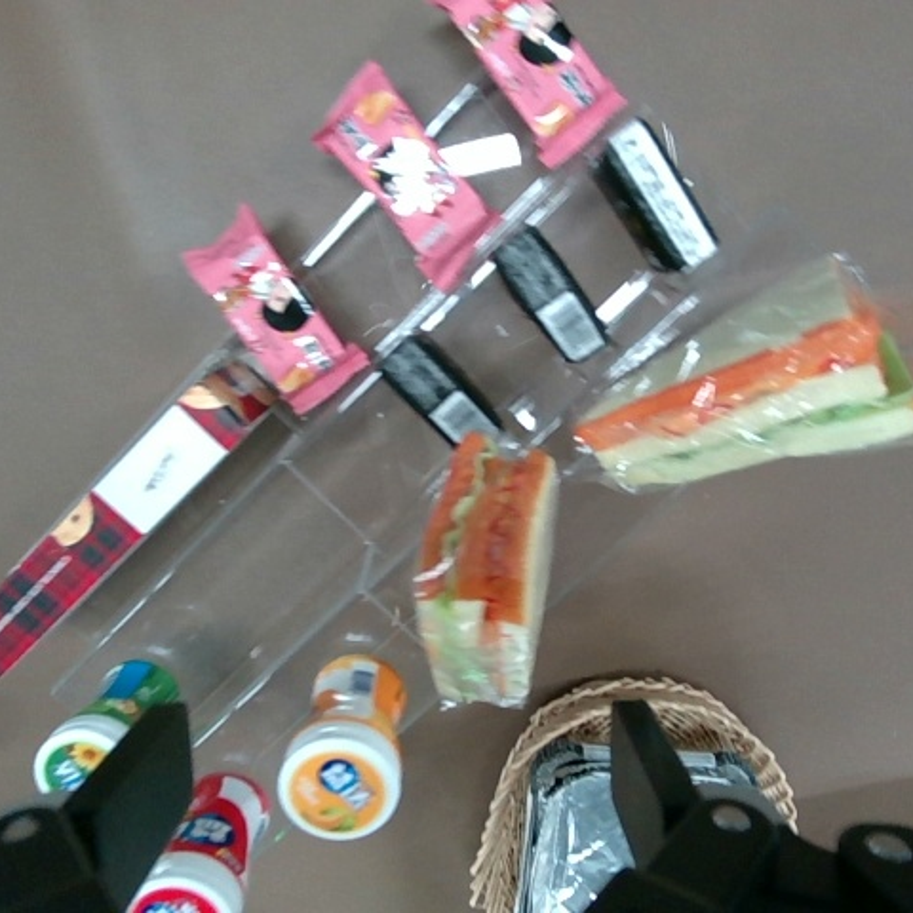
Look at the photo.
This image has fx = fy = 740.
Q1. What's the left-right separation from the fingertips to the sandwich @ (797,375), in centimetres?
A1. 14.0 to the right

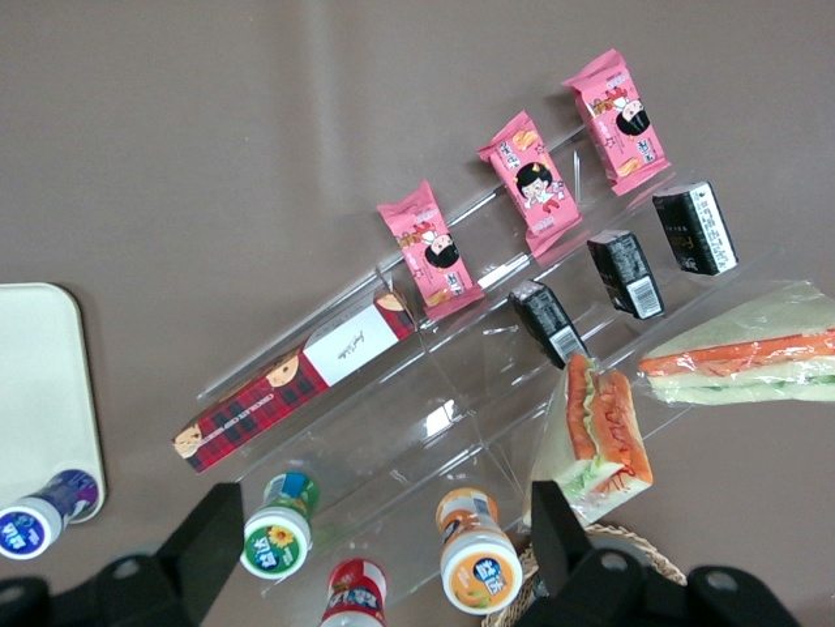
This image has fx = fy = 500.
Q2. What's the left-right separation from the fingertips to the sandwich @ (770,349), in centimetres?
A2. 24.4 to the right

